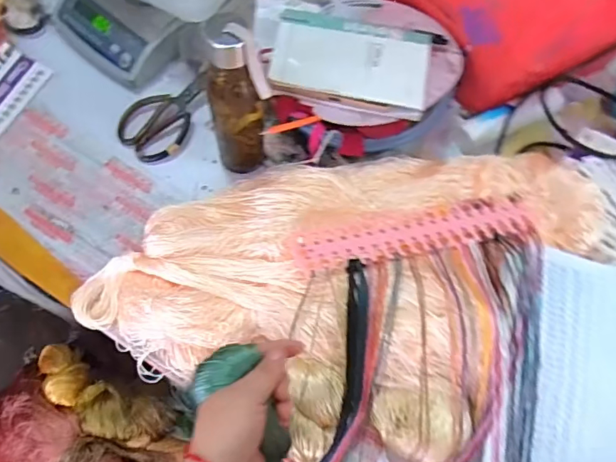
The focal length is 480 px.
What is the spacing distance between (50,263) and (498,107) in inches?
25.95

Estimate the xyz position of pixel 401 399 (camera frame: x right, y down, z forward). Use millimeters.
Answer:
(96, 177, 505)

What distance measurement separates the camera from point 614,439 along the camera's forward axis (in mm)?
559

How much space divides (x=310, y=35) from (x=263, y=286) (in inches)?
13.39

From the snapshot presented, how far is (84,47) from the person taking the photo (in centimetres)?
71.3

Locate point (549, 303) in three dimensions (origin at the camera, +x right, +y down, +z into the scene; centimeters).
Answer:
(26.2, 8.0, 54.1)

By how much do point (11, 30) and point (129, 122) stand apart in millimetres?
252

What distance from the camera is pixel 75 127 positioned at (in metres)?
0.676

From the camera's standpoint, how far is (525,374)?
509mm

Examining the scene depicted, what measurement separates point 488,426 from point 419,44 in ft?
1.542

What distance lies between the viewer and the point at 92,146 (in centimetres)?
66.6

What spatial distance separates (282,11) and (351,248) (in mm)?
351

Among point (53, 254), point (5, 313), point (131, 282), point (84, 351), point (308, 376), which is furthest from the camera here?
point (5, 313)

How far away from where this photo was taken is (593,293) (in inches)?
22.66

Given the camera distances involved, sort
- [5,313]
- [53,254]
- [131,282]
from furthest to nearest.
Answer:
1. [5,313]
2. [53,254]
3. [131,282]

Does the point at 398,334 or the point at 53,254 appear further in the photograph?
the point at 53,254

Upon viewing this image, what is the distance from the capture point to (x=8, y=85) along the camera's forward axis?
0.684m

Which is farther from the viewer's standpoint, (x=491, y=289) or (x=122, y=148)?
(x=122, y=148)

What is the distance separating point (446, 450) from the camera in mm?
485

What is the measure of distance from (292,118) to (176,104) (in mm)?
194

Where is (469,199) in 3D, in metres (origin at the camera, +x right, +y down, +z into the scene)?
(0.196, -0.037, 0.606)

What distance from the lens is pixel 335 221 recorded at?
565 millimetres

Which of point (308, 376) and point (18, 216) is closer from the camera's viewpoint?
point (308, 376)
